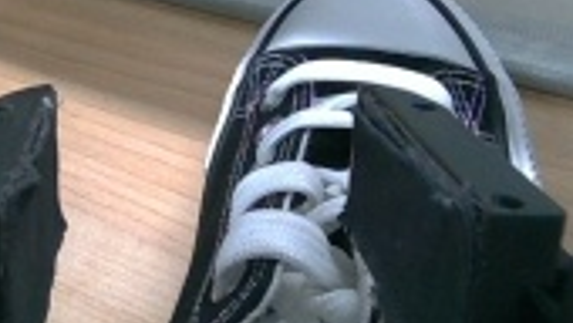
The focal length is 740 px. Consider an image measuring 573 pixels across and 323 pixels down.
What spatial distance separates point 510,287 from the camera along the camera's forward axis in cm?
7.7

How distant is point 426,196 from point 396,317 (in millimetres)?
18

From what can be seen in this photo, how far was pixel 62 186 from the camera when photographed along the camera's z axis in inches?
10.37

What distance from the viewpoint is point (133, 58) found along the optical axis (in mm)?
304

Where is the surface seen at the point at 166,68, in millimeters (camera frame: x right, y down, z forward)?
(-49, -38, 297)

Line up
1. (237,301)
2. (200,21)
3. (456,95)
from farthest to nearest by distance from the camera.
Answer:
1. (200,21)
2. (456,95)
3. (237,301)

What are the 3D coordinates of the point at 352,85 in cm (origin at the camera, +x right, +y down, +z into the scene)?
(1.7, -2.1, 20.2)

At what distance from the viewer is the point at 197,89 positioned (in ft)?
0.941

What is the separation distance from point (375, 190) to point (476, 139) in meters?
0.014

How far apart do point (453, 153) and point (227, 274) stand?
0.187 feet

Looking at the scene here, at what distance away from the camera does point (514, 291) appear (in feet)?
0.255

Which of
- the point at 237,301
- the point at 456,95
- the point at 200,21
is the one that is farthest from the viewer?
the point at 200,21

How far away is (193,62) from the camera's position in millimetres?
296

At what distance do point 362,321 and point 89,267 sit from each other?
14.5 centimetres

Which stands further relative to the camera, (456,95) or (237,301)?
(456,95)

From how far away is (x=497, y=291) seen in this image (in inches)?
3.05

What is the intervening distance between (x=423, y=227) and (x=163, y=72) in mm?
224

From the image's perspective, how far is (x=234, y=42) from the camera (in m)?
0.301

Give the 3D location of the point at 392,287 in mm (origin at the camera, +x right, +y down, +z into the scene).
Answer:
(12, 15, 94)

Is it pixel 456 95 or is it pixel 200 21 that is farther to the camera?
pixel 200 21

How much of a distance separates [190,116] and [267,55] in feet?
0.204

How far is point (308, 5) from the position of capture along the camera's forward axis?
9.33 inches
